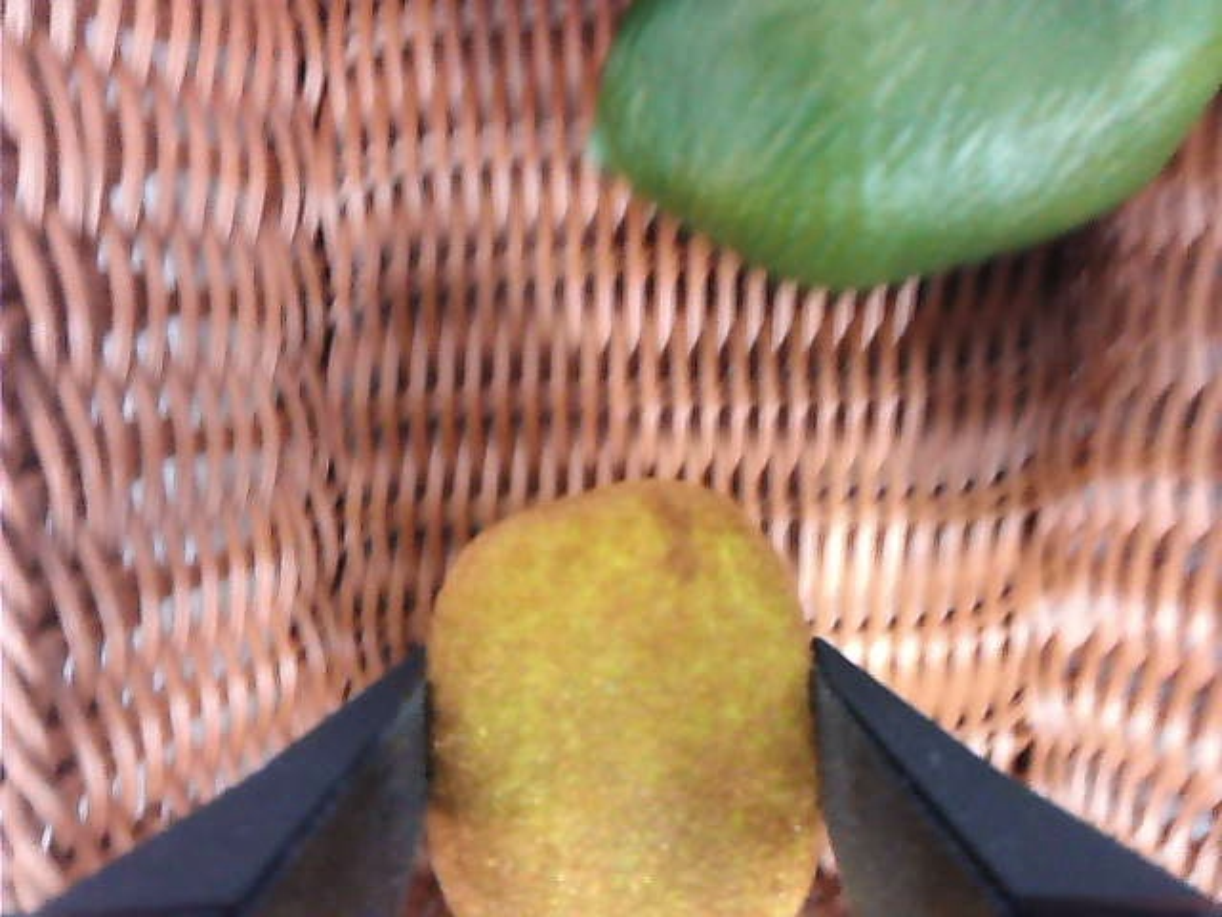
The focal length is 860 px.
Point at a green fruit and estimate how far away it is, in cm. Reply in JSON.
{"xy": [898, 125], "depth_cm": 10.4}
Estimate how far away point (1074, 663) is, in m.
0.147
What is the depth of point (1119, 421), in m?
0.136
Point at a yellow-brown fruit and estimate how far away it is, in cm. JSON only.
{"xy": [621, 698], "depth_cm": 10.3}
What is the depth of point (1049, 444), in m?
0.149
